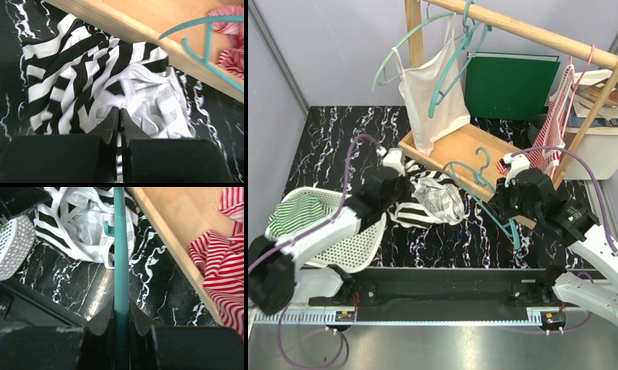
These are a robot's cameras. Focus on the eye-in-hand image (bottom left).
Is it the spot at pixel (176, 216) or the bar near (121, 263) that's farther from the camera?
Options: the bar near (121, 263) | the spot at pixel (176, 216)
the spot at pixel (176, 216)
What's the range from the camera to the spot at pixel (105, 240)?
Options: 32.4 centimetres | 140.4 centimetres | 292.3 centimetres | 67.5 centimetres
32.4 centimetres
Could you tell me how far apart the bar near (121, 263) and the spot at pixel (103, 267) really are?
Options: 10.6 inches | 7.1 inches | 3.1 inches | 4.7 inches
10.6 inches
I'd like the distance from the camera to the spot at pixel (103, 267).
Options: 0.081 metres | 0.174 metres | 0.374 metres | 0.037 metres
0.374 metres
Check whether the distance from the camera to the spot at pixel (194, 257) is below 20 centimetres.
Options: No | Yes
No
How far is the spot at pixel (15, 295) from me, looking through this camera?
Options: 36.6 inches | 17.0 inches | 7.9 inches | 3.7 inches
17.0 inches
